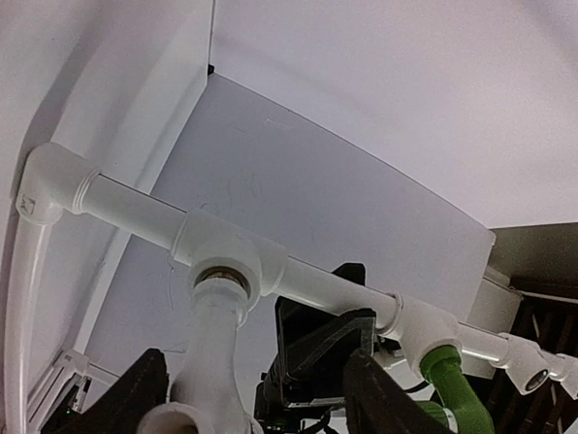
1. To pan the camera from the pipe run @ x=137, y=208 toward the fitted green faucet @ x=454, y=386, which way should it not turn, right or left?
left
2. Once the picture is given a quarter turn to the right, is the white faucet @ x=211, y=341 positioned lower or higher than the fitted green faucet @ x=454, y=386?
higher
3. If a lamp at the camera lit two equally pale objects, which would get less light, the white faucet @ x=211, y=341 or the pipe run @ x=137, y=208?
the pipe run
